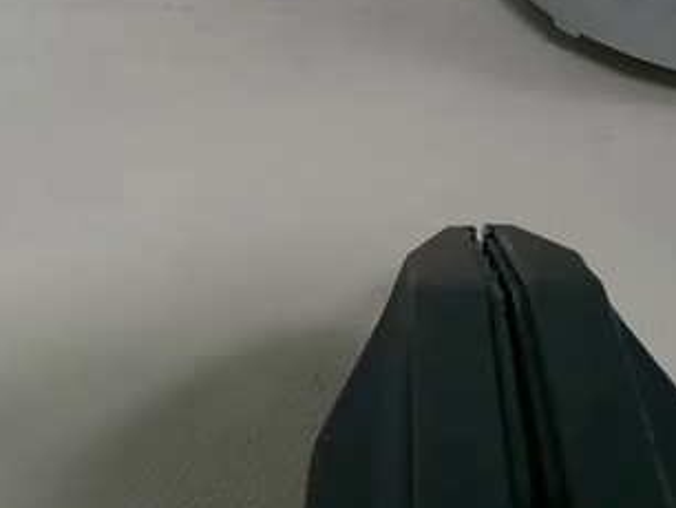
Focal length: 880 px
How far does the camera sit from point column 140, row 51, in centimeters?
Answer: 14.8cm
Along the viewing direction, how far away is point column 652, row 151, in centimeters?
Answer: 13.8cm
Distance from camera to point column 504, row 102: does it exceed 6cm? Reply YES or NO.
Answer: YES
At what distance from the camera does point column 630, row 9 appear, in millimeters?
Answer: 145mm
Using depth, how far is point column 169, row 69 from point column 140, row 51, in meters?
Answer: 0.007m
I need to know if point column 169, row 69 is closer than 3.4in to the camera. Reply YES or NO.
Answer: NO
